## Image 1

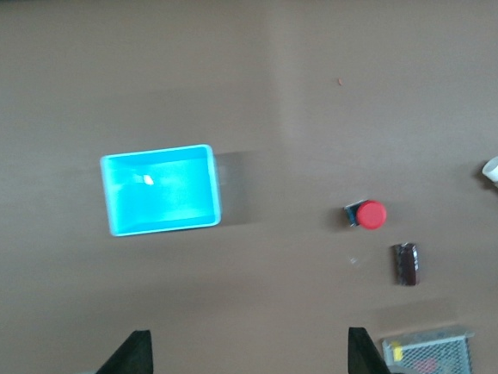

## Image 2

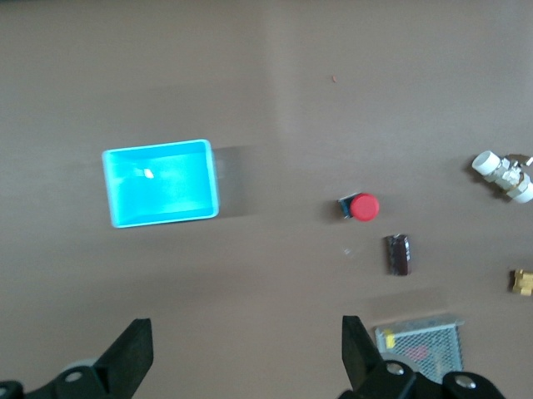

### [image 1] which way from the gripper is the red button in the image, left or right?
Right

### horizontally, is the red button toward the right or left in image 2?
Right

